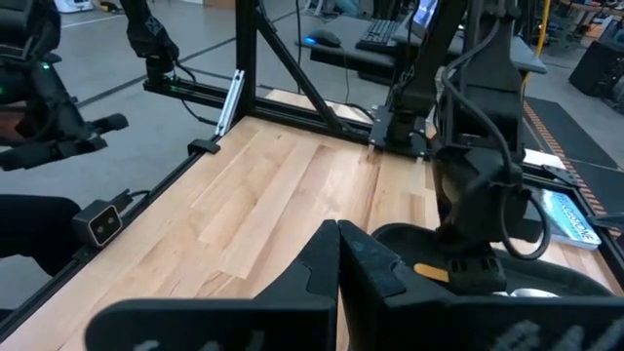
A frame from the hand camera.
what is distance of the spot at pixel <322, 262> to the camera
approximately 7.2 cm

what is distance of the spot at pixel <149, 121> to the camera
approximately 254.5 cm

what is distance of the spot at pixel <147, 336> to the camera
approximately 3.6 cm

what is distance of the spot at pixel <471, 219> to the camera
approximately 29.8 cm

what is distance of the spot at pixel <558, 146> to the camera
approximately 297.3 cm

what is distance of the spot at pixel <195, 272> to the camera
approximately 42.1 cm

distance from camera to the spot at pixel <567, 243>?
approximately 55.0 cm

I'm wondering how far the spot at pixel <558, 146> is from the spot at pixel <471, 219>.
approximately 349.1 cm

